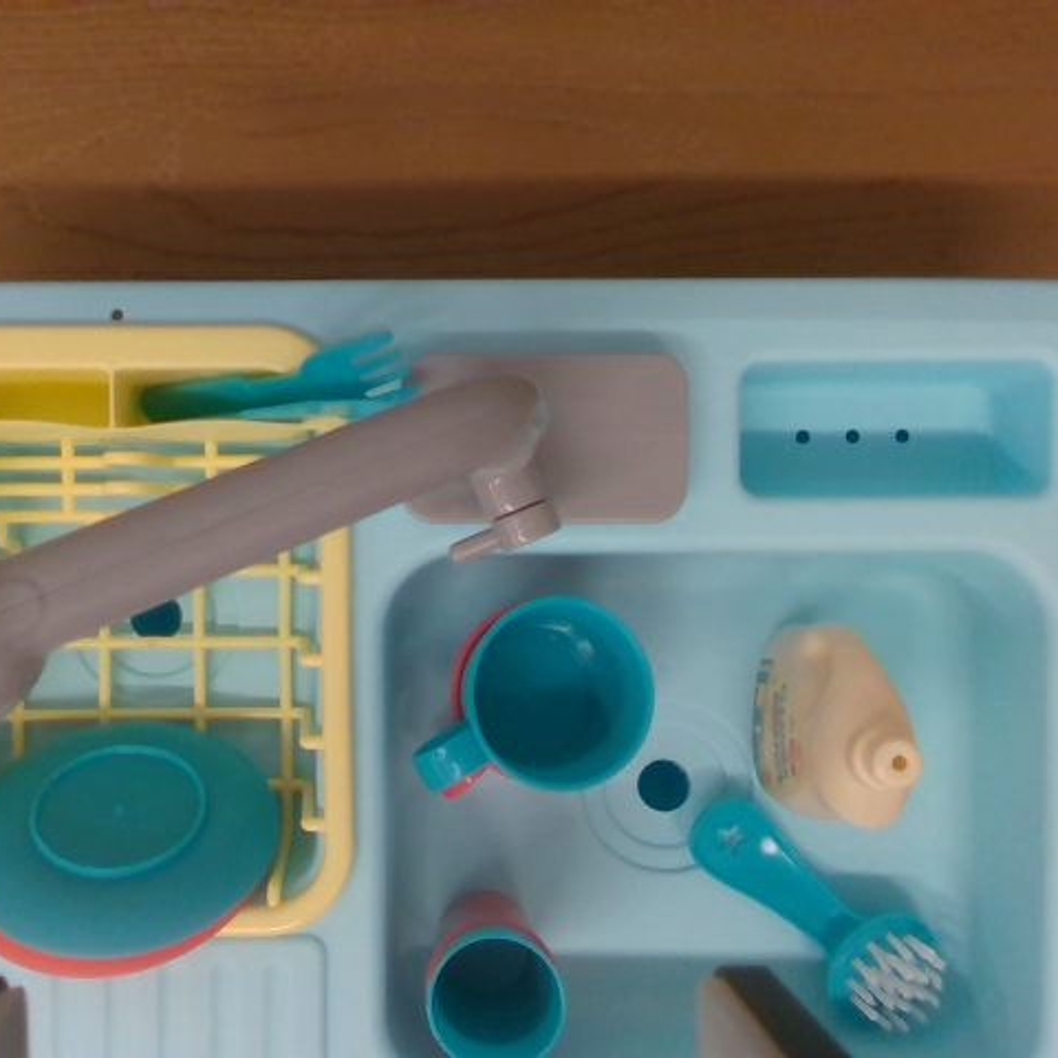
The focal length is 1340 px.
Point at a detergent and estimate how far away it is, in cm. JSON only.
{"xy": [834, 726], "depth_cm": 38.9}
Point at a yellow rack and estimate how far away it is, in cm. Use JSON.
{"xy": [340, 662], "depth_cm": 40.1}
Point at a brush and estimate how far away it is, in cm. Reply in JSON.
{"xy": [821, 904], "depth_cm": 45.2}
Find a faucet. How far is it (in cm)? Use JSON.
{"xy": [184, 563], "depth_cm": 22.4}
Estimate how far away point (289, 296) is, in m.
0.403
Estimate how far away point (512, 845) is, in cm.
46.9
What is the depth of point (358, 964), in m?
0.411
